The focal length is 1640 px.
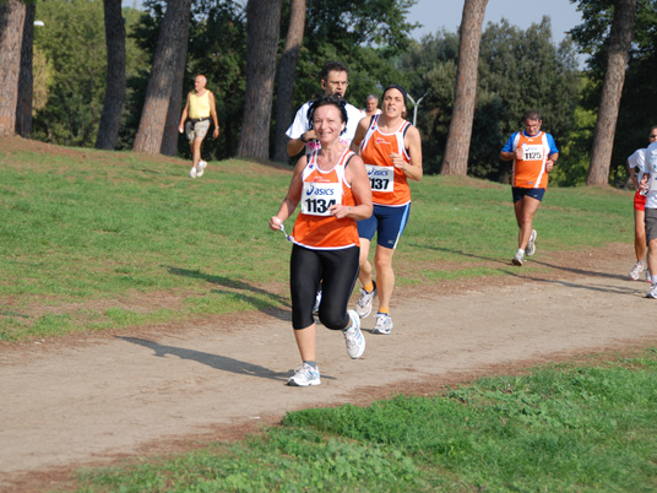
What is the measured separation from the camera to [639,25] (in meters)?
76.4

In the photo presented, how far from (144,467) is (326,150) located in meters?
4.26

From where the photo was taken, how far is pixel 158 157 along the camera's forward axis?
132 ft

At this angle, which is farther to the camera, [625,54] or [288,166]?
[625,54]

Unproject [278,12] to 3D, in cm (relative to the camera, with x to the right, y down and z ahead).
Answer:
(-144, -676, 4756)

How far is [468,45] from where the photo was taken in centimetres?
5302

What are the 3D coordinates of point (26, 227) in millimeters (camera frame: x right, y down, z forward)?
(-4066, -256, 22090)

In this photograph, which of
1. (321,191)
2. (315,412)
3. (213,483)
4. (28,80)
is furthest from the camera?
(28,80)

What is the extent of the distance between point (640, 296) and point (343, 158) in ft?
36.0

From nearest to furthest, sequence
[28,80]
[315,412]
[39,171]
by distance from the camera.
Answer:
[315,412] < [39,171] < [28,80]

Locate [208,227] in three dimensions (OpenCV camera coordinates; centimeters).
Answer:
(-190, -30, 2610)

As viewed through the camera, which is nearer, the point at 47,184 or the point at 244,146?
the point at 47,184

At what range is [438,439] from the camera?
352 inches

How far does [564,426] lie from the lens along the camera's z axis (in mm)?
10061

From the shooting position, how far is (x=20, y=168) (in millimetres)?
30827

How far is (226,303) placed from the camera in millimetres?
17006

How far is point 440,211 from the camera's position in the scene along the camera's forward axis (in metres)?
37.7

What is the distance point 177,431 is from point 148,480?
1700 mm

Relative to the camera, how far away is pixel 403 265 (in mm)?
23555

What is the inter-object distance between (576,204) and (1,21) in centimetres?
2265

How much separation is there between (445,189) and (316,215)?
37.1 metres

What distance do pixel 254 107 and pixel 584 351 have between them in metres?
33.9
